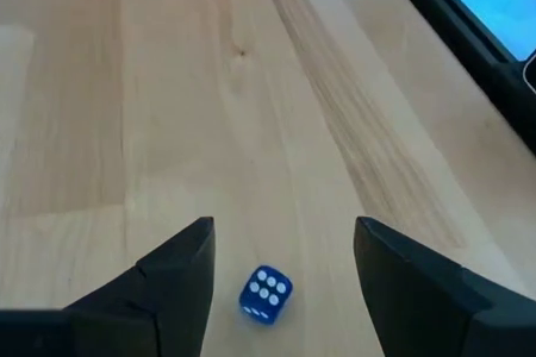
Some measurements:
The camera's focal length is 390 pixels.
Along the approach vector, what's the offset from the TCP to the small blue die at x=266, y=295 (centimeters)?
Approximately 0.7 cm.

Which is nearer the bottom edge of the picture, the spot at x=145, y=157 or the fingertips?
The fingertips.

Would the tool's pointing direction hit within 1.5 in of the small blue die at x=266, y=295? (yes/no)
yes

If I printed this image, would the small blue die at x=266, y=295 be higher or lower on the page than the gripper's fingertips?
Lower.

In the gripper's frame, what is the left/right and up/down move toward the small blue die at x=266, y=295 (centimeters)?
Left: 0.3 cm; down: 2.7 cm.

